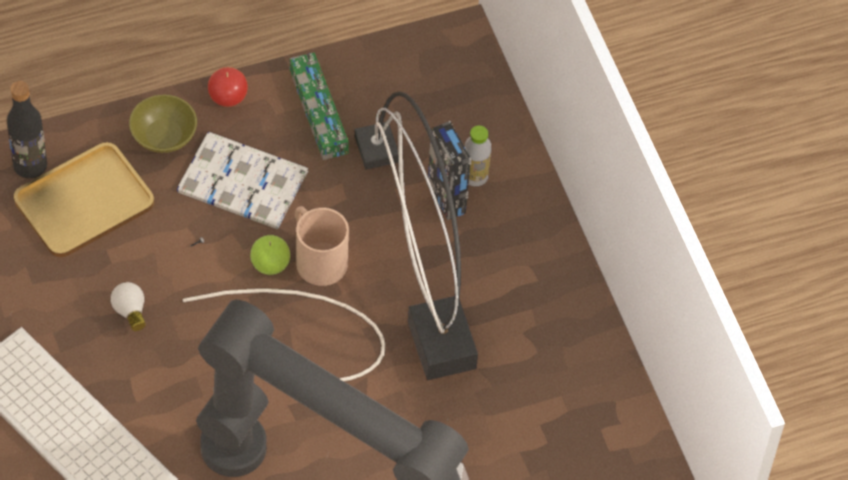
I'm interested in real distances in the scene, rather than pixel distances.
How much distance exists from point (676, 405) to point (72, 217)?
1.09m

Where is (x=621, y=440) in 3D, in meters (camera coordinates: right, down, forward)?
(0.328, 0.333, 4.840)

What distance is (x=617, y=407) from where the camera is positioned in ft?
15.99

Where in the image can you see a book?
(242, 180)

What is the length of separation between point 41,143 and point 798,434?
1.57 meters

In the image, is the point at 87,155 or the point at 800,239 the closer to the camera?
the point at 87,155

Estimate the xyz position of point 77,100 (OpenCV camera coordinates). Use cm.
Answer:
(-70.2, -28.2, 590.0)

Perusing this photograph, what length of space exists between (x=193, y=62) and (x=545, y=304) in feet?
4.22

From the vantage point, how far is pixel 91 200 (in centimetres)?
504.8

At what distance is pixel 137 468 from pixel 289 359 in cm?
44.8

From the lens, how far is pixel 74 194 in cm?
505.3

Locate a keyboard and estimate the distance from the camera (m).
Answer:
[67,419], 4.802 m

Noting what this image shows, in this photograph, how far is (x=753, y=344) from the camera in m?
5.66

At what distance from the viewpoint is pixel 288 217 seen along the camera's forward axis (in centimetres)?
504.8

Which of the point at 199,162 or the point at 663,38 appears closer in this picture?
the point at 199,162

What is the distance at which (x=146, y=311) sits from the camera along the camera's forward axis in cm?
493.7

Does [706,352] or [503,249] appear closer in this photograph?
[706,352]

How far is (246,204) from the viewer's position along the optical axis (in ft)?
16.56

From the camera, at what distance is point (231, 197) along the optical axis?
5054mm
